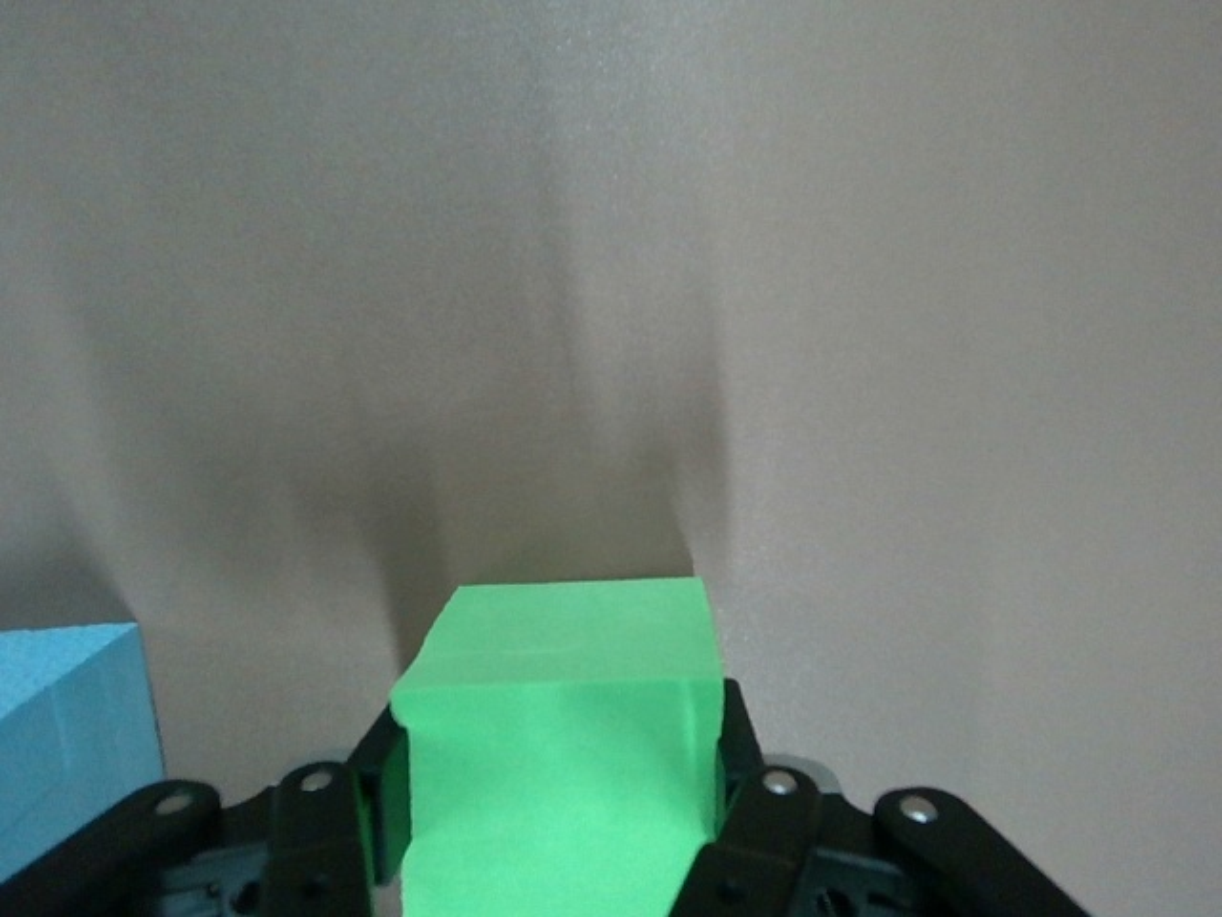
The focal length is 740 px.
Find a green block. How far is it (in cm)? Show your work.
Location: (558, 705)
Endpoints: (411, 747), (715, 747)
Span in pixels = 715 − 411 = 304 px
Real span ≈ 5.3 cm
Distance = focal length × real span / span in pixels = 740 × 5.3 / 304 = 12.9 cm
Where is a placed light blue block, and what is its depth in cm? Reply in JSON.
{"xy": [79, 725], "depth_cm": 15.5}
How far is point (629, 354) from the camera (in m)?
0.18
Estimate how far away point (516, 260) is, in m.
0.17
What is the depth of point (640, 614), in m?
0.16
